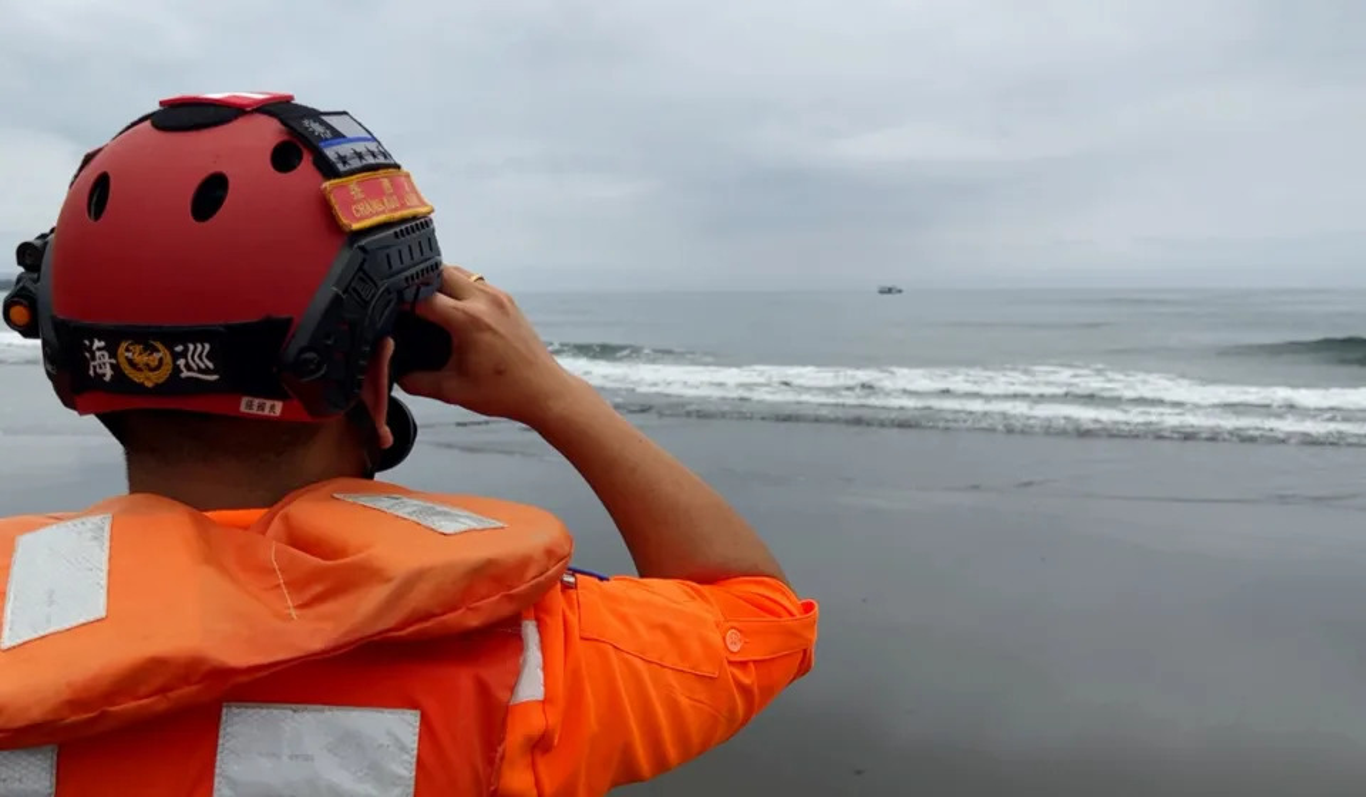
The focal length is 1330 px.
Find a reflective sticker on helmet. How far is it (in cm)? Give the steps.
Pixel: (231, 98)
Endpoints: (161, 101), (293, 97)
Size in pixels = sqrt((293 - 161)^2 + (101 - 97)^2) = 132 px
True size ≈ 7.9 cm
Distance from the camera = focal length * true size / size in pixels = 1330 * 7.9 / 132 = 79.6 cm
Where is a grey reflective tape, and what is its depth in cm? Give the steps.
Pixel: (424, 513)
Endpoints: (336, 494), (503, 527)
Size in pixels = sqrt((503 - 336)^2 + (527 - 494)^2) = 170 px
True size ≈ 9.1 cm
Distance from the camera = focal length * true size / size in pixels = 1330 * 9.1 / 170 = 71.2 cm
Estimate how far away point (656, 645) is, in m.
0.752
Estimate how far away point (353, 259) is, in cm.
74.3
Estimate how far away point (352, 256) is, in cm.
74.3
